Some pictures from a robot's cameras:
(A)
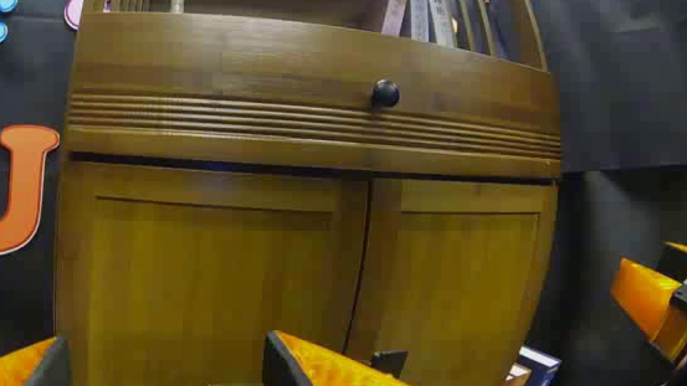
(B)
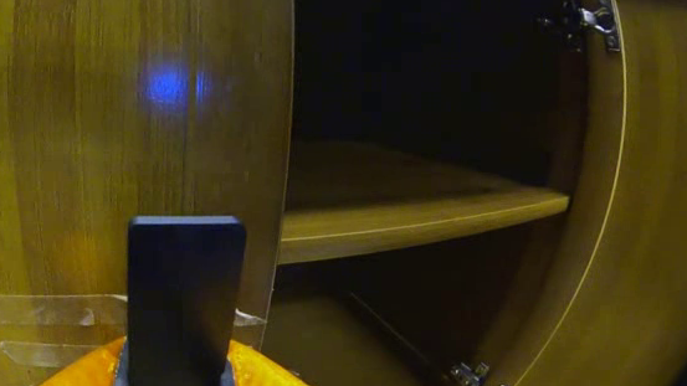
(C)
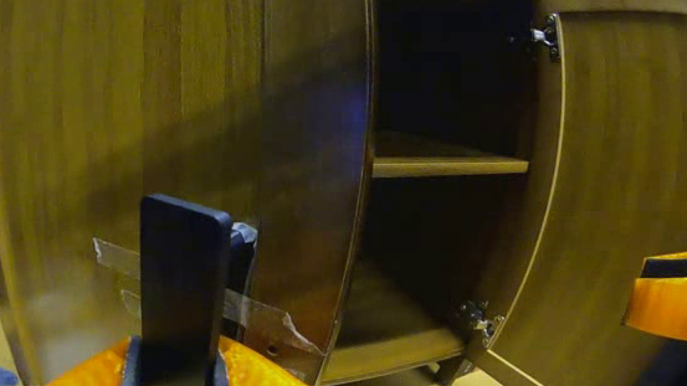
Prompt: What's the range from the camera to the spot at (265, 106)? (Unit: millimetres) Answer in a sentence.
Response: The spot at (265, 106) is at a depth of 135 mm.

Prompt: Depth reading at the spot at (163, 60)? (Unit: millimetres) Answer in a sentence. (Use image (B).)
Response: By my estimate, the spot at (163, 60) is 103 mm from the camera.

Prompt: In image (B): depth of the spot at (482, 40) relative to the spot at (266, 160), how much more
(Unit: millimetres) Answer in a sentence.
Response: The camera's distance to the spot at (482, 40) is greater than its distance to the spot at (266, 160) by 192 mm.

